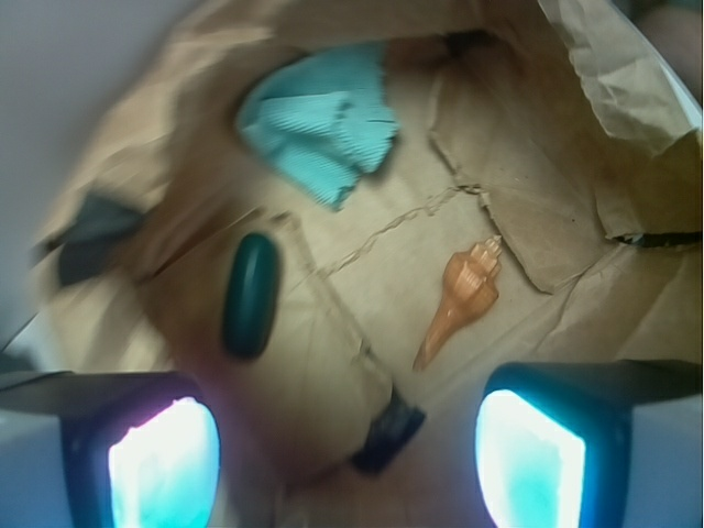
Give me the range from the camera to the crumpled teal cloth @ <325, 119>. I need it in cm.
Depth: 19.0 cm.
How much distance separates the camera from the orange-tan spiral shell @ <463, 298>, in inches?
Close to 7.6 in.
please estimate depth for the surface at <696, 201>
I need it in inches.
Somewhere near 5.2 in.
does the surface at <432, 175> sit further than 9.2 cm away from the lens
Yes
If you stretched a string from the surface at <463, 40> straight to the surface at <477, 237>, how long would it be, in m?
Around 0.118 m, point to point.
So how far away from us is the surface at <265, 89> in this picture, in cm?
18.7 cm or so.
